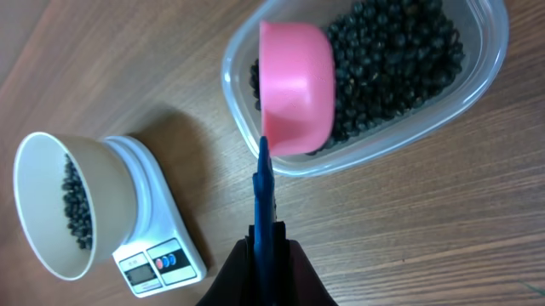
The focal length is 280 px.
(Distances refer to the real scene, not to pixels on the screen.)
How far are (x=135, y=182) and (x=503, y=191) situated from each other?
347 mm

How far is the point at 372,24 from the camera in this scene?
191mm

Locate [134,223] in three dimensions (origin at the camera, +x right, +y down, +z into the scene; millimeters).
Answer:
(-158, 83, 320)

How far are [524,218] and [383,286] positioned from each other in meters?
0.118

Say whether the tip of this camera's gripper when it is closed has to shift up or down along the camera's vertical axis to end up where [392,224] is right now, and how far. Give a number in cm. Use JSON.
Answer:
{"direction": "down", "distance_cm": 2.6}

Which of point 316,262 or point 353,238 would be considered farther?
point 316,262

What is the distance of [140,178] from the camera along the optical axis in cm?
32.5

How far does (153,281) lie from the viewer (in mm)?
371

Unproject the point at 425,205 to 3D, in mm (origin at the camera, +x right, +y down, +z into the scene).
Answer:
(124, 42, 218)

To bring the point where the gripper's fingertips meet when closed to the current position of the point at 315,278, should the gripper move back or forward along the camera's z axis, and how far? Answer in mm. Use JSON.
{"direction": "back", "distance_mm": 27}

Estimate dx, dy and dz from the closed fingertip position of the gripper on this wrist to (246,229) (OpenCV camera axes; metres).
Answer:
(-0.025, 0.051, 0.211)

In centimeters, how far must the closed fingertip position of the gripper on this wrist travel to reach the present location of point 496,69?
13.8

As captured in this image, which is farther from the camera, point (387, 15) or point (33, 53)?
point (33, 53)

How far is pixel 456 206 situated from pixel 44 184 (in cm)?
45.8

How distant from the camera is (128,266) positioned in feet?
1.273

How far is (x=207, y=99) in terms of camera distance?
307 millimetres

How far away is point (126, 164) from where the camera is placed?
32.4cm

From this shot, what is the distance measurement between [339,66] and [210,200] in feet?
0.686

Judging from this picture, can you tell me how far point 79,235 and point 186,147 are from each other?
7.25 inches

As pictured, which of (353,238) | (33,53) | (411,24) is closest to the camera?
(411,24)

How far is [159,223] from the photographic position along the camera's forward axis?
1.108 ft

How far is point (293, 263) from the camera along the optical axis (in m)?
0.074

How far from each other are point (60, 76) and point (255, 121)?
41.6 centimetres

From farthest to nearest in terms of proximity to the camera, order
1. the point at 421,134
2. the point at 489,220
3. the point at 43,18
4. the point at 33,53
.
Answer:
1. the point at 33,53
2. the point at 43,18
3. the point at 489,220
4. the point at 421,134

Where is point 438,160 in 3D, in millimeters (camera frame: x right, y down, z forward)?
(129, 6, 209)

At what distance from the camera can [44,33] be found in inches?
17.59
